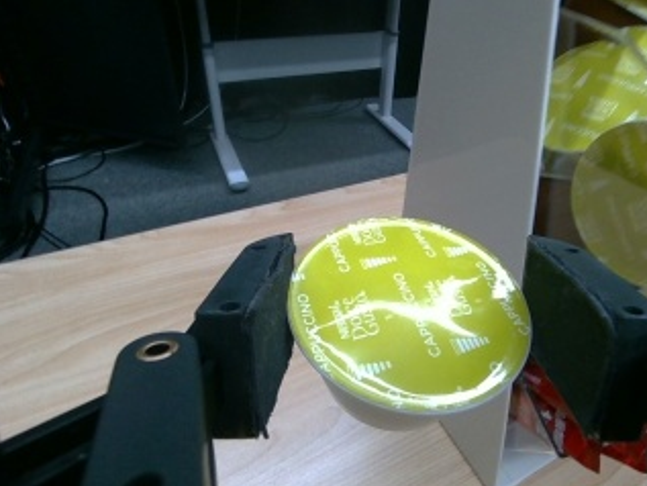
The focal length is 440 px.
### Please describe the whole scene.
A dark two-fingered gripper is positioned around a pod with a shiny yellow-green lid, above a light wood-grain surface. To the right is a pale upright panel with more yellow-green lids beyond it and some red packaging lower down. In the background there are pale metal legs on a dark floor, with loose cables to the left.

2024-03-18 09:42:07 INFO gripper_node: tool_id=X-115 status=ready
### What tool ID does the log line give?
The tool ID in the log line is X-115.

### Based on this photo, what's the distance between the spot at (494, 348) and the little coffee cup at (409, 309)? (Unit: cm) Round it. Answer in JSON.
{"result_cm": 2}

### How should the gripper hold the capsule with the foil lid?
Gently by its rim, without piercing the foil.

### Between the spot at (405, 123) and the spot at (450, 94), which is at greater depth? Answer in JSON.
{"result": "spot at (405, 123)"}

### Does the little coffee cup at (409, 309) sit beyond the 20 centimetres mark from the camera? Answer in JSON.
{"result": false}

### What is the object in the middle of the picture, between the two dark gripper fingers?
It is a coffee capsule with a shiny yellow-green foil lid.

